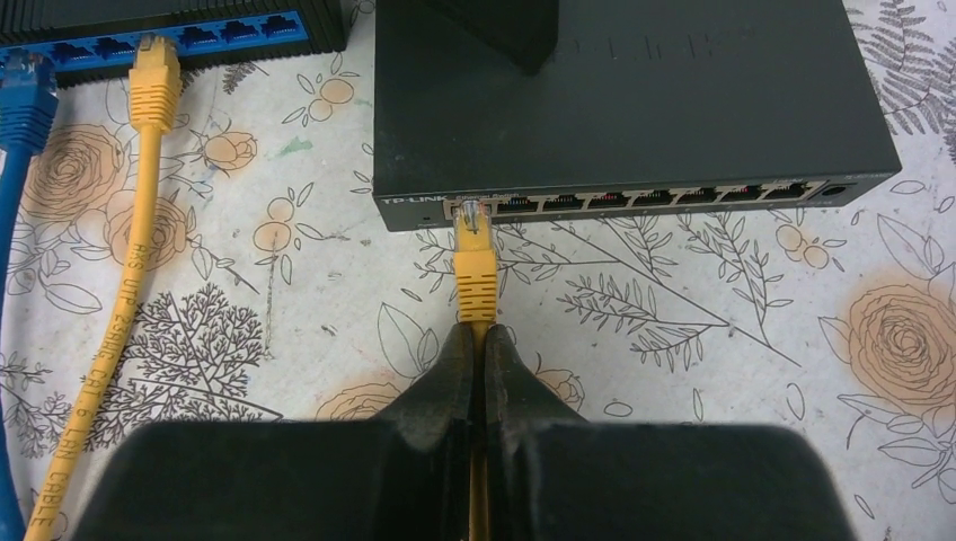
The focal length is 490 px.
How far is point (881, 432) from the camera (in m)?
0.146
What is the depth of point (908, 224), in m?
0.166
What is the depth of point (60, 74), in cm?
17.6
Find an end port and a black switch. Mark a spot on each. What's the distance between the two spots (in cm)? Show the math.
End port: at (468, 210), depth ~ 14.6 cm
Black switch: at (631, 113), depth ~ 15.1 cm
Difference in the image plane ~ 6.0 cm
Depth difference = 15.1 - 14.6 = 0.5 cm
Total distance = sqrt(difference in the image plane**2 + depth difference**2) = sqrt(6.0**2 + 0.5**2) = 6.0 cm
